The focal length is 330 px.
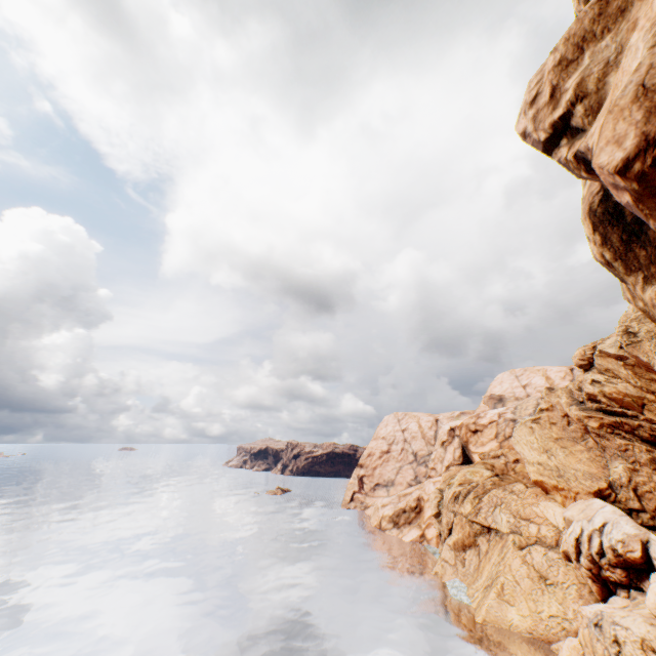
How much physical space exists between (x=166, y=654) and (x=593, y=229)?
4784 centimetres

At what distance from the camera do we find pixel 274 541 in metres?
64.9

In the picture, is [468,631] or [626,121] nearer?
[626,121]

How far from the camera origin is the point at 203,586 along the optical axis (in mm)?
46031

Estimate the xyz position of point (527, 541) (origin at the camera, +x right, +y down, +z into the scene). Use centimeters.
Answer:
(2709, 2904, 4456)

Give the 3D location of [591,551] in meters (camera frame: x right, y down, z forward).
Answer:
(28.44, 24.13, 35.34)

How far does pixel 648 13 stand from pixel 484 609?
177 ft

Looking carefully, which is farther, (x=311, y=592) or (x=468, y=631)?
(x=311, y=592)

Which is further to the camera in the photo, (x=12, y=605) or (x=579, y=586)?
(x=12, y=605)

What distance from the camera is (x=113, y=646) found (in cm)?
3331

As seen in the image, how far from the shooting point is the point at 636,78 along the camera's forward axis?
430 cm

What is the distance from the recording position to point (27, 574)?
160 feet

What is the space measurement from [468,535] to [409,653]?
75.0 feet

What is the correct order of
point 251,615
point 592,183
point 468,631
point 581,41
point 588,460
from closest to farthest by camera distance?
point 581,41, point 592,183, point 468,631, point 251,615, point 588,460

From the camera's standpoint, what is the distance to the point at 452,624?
38000 millimetres

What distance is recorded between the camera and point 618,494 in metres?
38.6

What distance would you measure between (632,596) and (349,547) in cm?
4276

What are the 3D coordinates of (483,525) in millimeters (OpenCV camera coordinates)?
(24057, 30567, 50812)

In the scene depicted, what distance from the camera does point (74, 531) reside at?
69.0 meters

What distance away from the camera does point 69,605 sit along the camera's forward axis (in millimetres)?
40688

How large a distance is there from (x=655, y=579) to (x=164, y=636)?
48.1 m

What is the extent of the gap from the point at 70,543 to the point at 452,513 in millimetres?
70585

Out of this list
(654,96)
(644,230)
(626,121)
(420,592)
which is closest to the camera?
(654,96)
